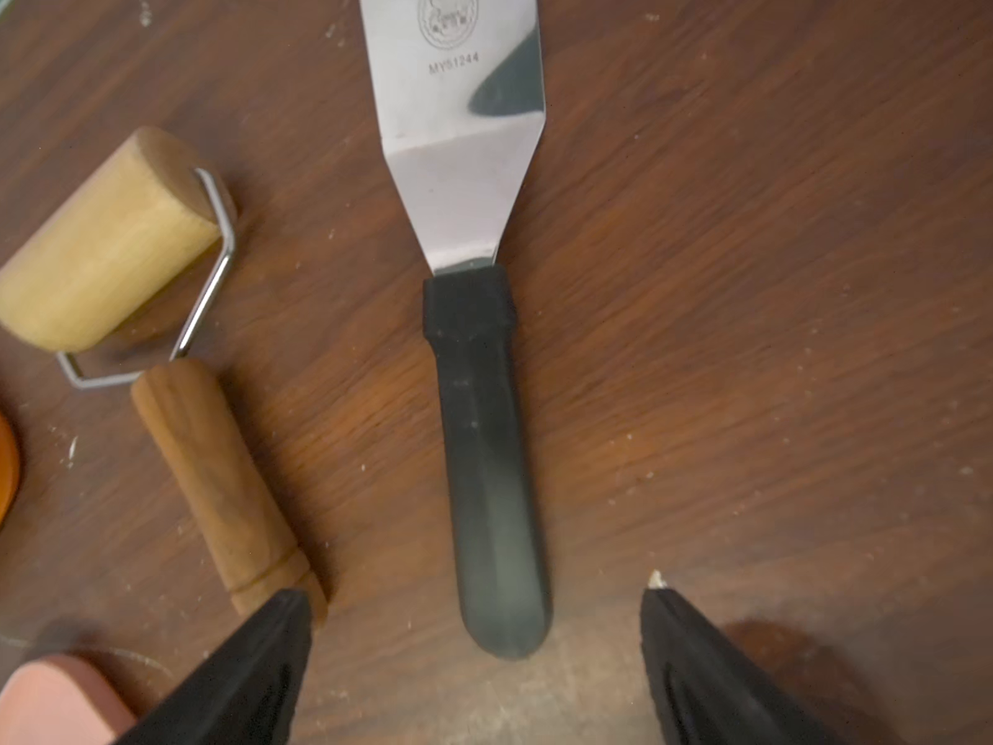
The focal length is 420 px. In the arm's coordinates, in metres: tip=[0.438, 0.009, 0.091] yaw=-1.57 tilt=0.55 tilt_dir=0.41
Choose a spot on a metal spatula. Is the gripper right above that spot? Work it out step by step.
Metal spatula: at (485, 452)
Going straight down, the gripper lands at: (482, 536)
Gap right in the image ≈ 0.001 m
Gap up in the image ≈ 0.028 m
Image right, in the arm's axes = (cos(yaw), sin(yaw)) = (cos(-1.57), sin(-1.57)) = (0.001, -1.000)
Image up, in the arm's axes = (-sin(yaw), cos(yaw)) = (1.000, 0.001)
Move = gap right * image right + gap up * image up = 0.001 * (0.001, -1.000) + 0.028 * (1.000, 0.001) = (0.028, -0.001) m
New position = tip + move = (0.438, 0.009) + (0.028, -0.001) = (0.466, 0.008) m
Distance to move = sqrt(0.028^2 + (-0.001)^2) = 0.028 m
Lined up (within 0.02 m)? 0.028 >= 0.02, so no
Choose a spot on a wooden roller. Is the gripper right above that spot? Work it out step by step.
Wooden roller: at (112, 246)
Going straight down, the gripper lands at: (482, 536)
Gap right in the image ≈ -0.137 m
Gap up in the image ≈ 0.097 m
Image right, in the arm's axes = (cos(yaw), sin(yaw)) = (cos(-1.57), sin(-1.57)) = (0.001, -1.000)
Image up, in the arm's axes = (-sin(yaw), cos(yaw)) = (1.000, 0.001)
Move = gap right * image right + gap up * image up = -0.137 * (0.001, -1.000) + 0.097 * (1.000, 0.001) = (0.097, 0.137) m
New position = tip + move = (0.438, 0.009) + (0.097, 0.137) = (0.535, 0.146) m
Distance to move = sqrt(0.097^2 + 0.137^2) = 0.168 m
Lined up (within 0.02 m)? 0.168 >= 0.02, so no
